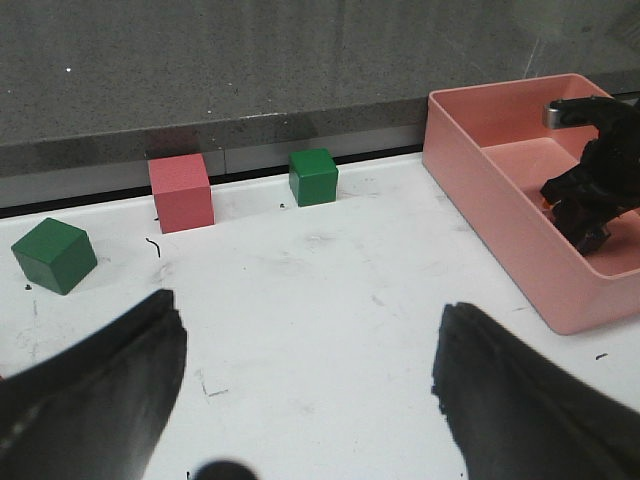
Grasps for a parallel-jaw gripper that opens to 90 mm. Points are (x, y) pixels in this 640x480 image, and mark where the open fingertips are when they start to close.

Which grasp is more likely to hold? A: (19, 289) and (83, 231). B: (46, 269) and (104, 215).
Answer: A

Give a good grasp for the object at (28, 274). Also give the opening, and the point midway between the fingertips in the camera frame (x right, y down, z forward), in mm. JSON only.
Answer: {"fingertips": [[9, 264], [104, 259]], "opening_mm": 89, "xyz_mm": [-261, 44, 490]}

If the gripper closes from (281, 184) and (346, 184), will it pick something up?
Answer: Yes

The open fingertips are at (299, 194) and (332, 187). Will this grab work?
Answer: No

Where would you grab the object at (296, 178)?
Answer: [[276, 184], [345, 177]]

